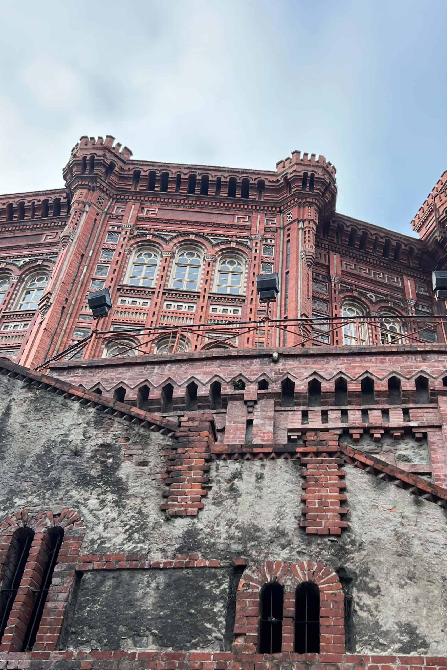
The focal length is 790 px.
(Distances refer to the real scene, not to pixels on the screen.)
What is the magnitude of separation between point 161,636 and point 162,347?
14.8 m

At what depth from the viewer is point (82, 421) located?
11133mm

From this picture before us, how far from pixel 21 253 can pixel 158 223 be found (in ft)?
16.6

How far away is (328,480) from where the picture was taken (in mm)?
9555

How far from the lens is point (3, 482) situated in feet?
34.3

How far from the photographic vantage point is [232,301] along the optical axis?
24.5 m

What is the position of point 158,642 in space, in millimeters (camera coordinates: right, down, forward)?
(-695, 3284, 8414)

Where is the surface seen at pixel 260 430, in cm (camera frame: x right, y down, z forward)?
(69, 181, 1490)

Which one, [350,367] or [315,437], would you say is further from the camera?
[350,367]

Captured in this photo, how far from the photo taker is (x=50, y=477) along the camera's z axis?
1042 cm

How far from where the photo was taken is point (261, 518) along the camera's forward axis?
937 cm

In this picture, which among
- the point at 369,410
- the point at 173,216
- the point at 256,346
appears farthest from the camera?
the point at 173,216

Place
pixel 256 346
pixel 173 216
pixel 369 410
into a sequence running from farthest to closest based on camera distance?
pixel 173 216 > pixel 256 346 > pixel 369 410

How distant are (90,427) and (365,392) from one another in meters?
6.70

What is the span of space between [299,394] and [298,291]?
8.48 m

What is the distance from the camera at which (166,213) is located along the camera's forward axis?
90.0 feet

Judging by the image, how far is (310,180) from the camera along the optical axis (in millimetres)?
27094

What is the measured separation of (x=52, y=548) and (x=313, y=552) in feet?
10.8

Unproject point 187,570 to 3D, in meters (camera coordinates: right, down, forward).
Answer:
(-0.40, 2.68, 8.97)

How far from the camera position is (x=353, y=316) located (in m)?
16.9

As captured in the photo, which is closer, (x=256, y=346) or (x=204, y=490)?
(x=204, y=490)

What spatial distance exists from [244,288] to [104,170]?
705cm

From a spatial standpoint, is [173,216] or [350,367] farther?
[173,216]
